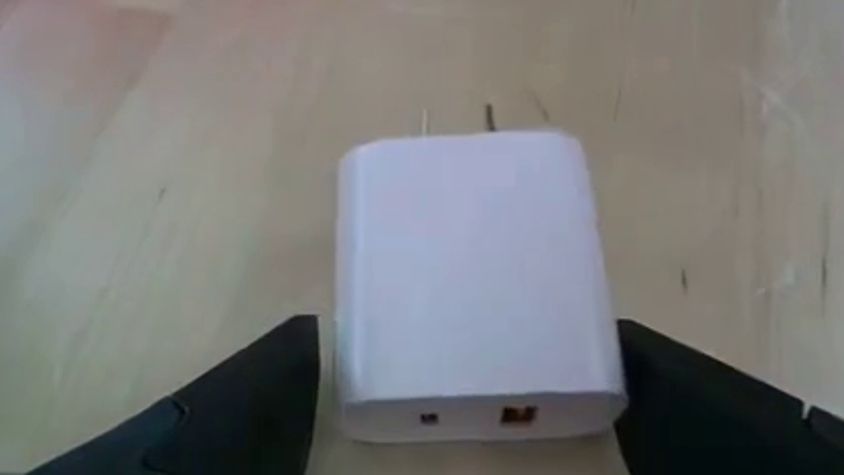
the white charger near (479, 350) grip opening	4cm.
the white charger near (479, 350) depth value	9cm.
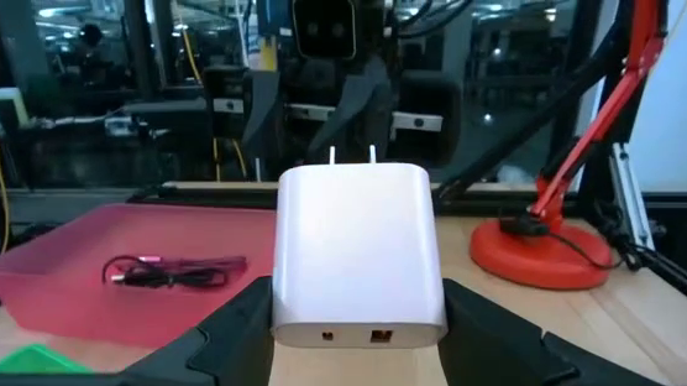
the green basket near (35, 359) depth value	27cm.
